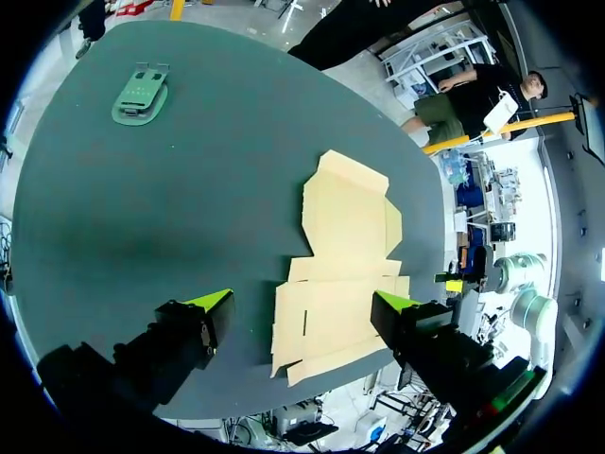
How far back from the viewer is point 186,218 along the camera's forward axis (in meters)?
0.21

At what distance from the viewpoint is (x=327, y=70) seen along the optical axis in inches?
59.14

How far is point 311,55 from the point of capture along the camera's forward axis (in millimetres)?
862

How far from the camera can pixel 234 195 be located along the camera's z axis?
243 mm

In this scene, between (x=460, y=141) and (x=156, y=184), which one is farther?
(x=460, y=141)

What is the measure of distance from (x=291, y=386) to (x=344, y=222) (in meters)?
0.30

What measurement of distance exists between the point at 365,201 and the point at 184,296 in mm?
341

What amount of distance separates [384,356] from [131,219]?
57.5 centimetres

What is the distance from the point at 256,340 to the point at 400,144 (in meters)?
0.58

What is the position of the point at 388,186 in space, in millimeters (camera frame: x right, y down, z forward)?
(195, -82, 431)

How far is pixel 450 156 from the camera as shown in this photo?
9.197 feet

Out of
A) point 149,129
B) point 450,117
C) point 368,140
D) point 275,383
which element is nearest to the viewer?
point 149,129

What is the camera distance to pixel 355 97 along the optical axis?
1.349 ft

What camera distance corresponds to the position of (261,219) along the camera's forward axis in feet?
0.85

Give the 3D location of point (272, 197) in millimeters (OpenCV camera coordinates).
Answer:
(-43, -34, 272)

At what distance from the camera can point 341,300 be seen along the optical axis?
1.059 feet

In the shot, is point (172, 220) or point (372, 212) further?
point (372, 212)
